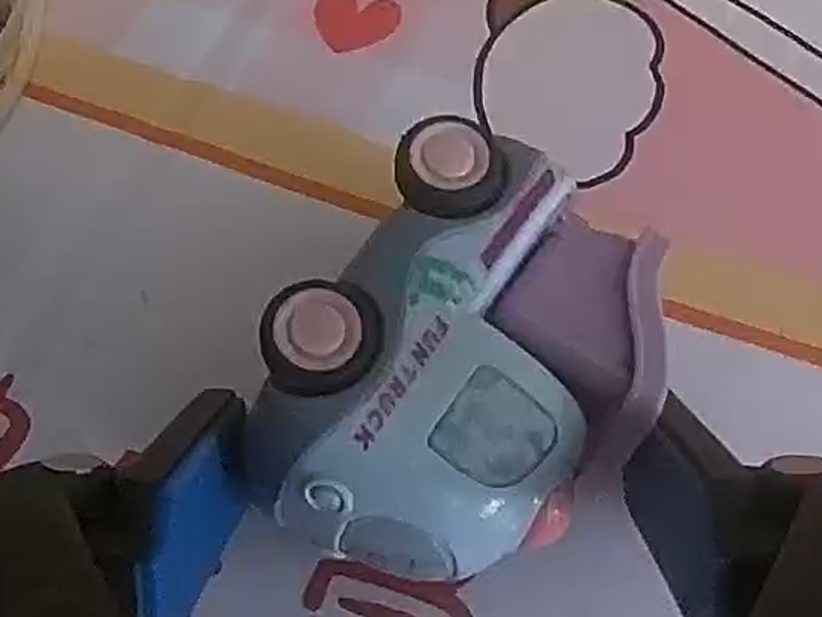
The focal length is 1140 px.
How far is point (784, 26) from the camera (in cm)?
21.5
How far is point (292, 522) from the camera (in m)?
0.119
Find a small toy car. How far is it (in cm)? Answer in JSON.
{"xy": [438, 385], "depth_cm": 12.0}
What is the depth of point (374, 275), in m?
0.128
